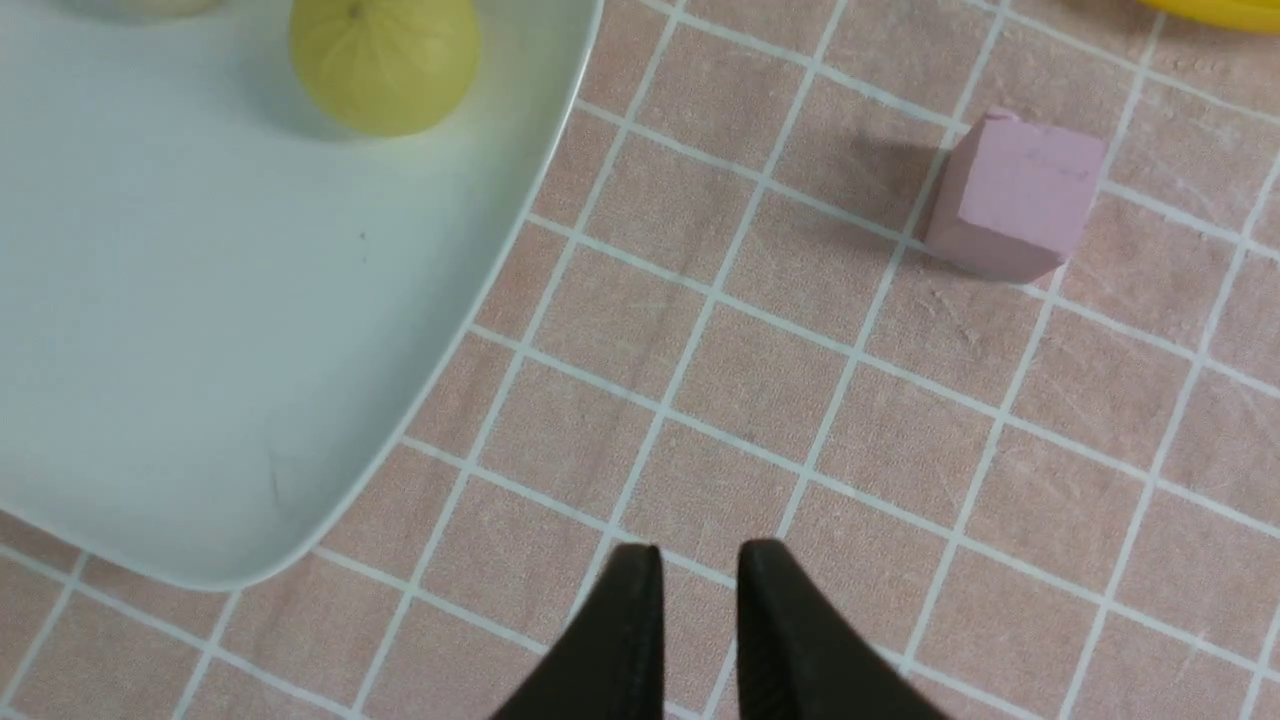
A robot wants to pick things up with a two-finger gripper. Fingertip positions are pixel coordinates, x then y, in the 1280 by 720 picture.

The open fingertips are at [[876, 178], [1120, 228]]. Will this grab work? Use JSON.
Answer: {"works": true}

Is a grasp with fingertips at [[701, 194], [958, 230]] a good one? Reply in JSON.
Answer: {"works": false, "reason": "finger_hits_object"}

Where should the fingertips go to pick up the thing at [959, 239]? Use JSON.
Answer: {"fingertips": [[903, 181], [1090, 239]]}

